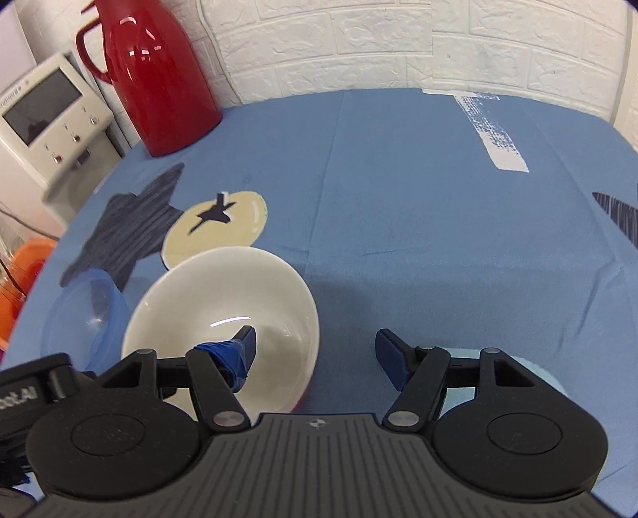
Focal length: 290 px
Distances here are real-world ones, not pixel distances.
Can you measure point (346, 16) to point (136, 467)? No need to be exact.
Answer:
462 mm.
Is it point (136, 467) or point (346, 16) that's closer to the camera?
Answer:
Point (136, 467).
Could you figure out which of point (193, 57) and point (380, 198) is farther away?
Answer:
Point (193, 57).
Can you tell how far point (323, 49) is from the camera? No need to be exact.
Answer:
353 mm.
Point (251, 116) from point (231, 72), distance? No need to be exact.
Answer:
99 mm.
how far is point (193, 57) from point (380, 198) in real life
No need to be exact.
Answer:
349 mm.
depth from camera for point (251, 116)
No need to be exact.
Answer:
400 mm.
